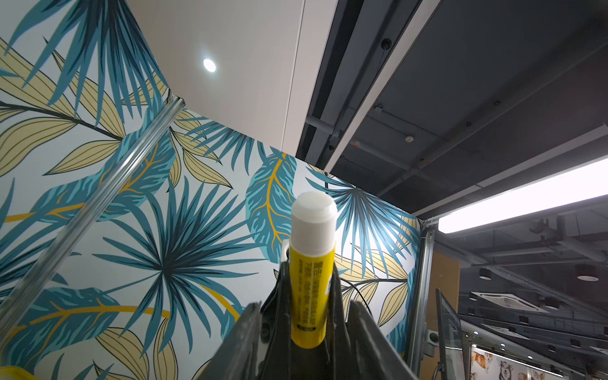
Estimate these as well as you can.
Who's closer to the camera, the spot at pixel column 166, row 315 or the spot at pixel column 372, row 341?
the spot at pixel column 372, row 341

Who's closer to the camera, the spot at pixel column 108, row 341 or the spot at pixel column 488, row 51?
the spot at pixel column 108, row 341

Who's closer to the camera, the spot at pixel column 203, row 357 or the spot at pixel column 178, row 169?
the spot at pixel column 203, row 357

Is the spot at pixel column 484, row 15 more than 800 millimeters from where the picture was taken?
yes

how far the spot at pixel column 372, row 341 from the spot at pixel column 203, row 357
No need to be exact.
667 millimeters

